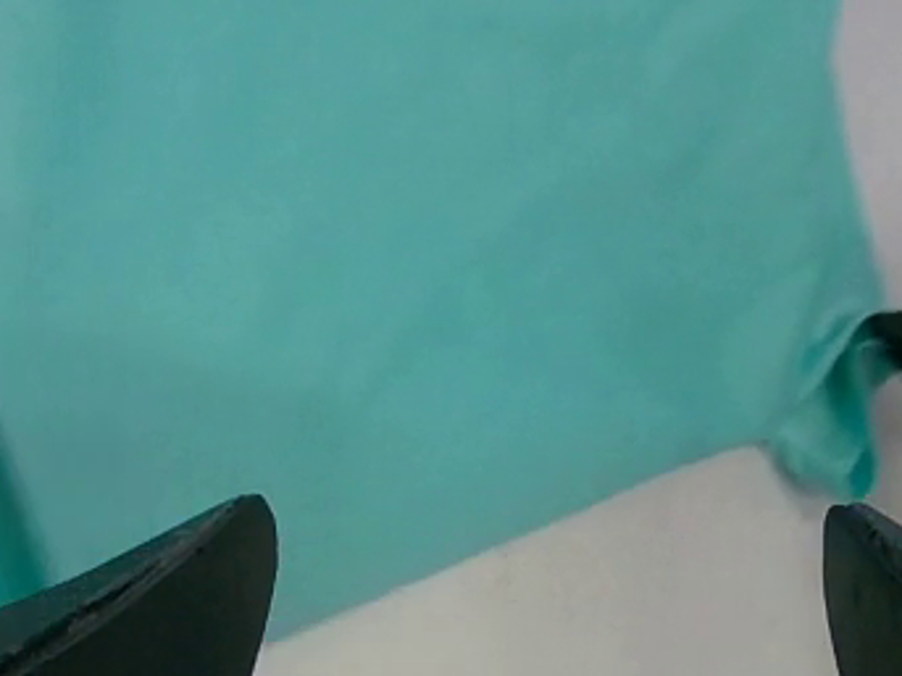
i need the depth for the green cloth at <366, 138>
33.7 cm
How far sideways must you move the gripper to be aligned with the green cloth at <366, 138>?
left 7.0 cm
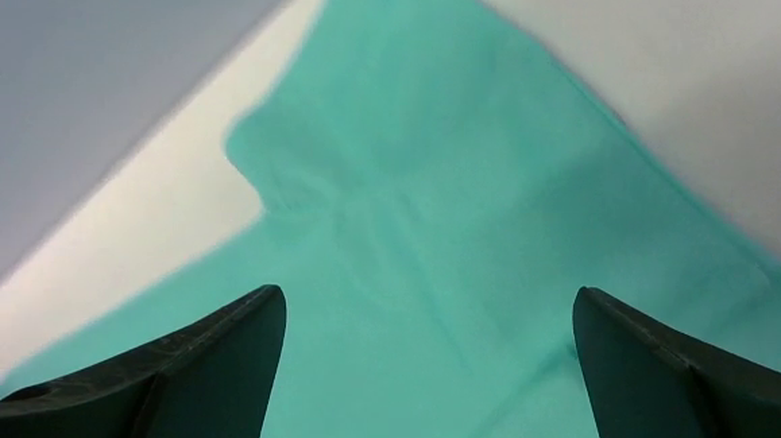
i need the depth for the green cloth at <448, 183>
28.1 cm
How far sideways must you move the gripper to be aligned with the green cloth at <448, 183>?
right 1.3 cm
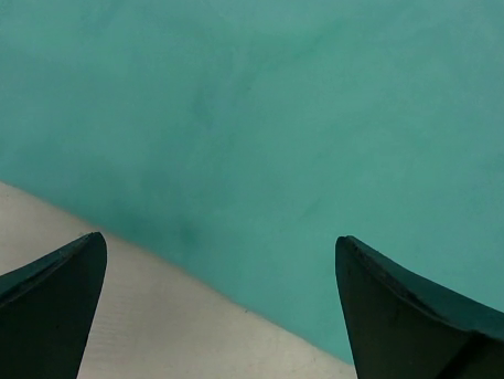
i need the depth for the green cloth at <239, 96>
26.5 cm
How far sideways must you move the gripper to be aligned with the green cloth at <239, 96>?
right 0.5 cm
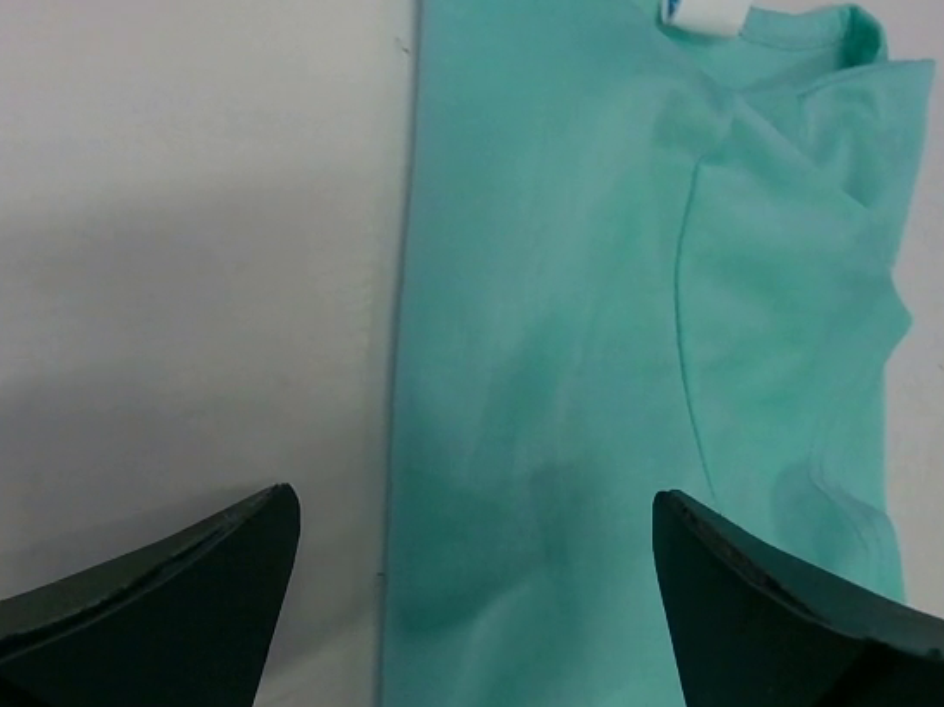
i need the depth for the green cloth at <651, 302>
20.9 cm
How far sideways must you move the gripper to be aligned with the green cloth at <651, 302>?
right 5.1 cm
